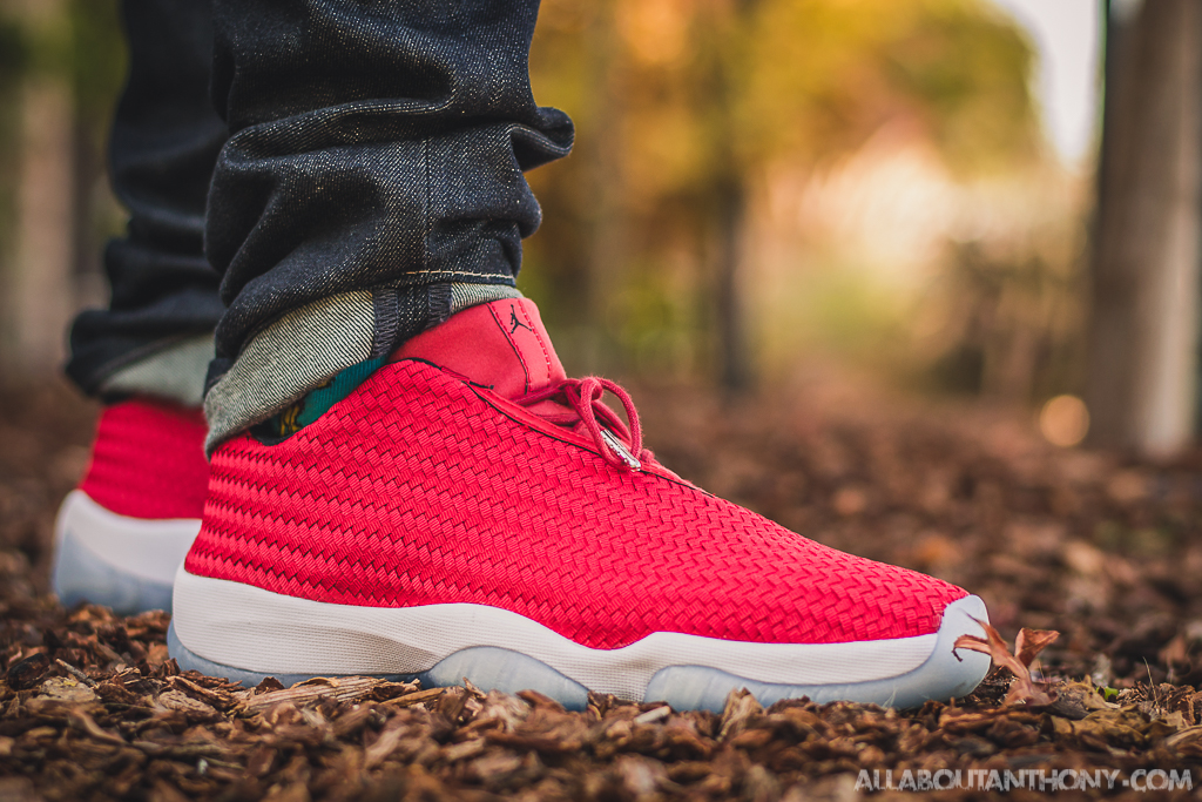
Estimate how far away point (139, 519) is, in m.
1.287
